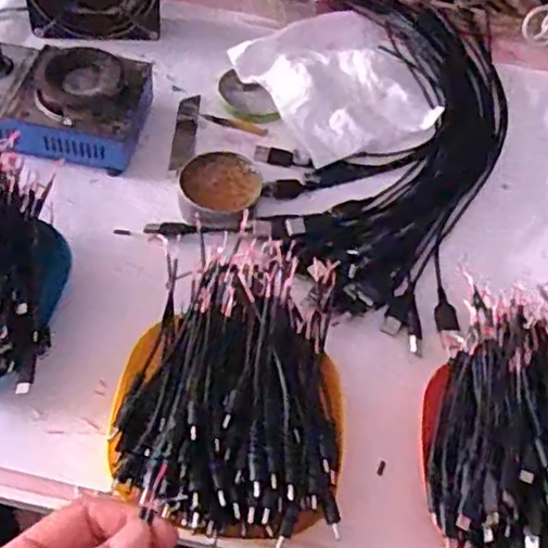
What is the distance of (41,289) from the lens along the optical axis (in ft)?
1.513

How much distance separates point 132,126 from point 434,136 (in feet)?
0.859

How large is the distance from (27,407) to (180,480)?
12.6cm

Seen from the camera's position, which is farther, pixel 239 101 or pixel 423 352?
pixel 239 101

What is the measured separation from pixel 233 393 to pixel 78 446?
10.7cm

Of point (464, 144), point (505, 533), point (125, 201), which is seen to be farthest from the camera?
point (464, 144)

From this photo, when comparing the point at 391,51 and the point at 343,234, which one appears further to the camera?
the point at 391,51

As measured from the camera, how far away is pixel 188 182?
0.549m

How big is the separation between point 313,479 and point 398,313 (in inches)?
6.16

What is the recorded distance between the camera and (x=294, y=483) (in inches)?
15.69

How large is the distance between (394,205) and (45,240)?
0.881 ft

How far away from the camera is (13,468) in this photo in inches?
16.93

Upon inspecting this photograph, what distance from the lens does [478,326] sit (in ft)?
1.508

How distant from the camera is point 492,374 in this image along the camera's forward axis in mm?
444

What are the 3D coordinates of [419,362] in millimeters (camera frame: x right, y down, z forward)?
(101, 62, 504)

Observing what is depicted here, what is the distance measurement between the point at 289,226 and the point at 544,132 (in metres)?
0.281

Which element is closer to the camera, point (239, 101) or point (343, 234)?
point (343, 234)

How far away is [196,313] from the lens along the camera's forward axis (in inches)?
17.86

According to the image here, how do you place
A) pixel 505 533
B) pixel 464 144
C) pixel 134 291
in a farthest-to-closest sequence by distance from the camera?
pixel 464 144 > pixel 134 291 > pixel 505 533

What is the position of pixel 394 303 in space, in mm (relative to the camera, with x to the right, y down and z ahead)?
(86, 21, 518)

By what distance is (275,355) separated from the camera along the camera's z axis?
0.435 metres

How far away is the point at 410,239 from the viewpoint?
0.553 meters

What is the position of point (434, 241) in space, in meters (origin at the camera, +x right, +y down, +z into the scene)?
(0.125, -0.025, 0.561)
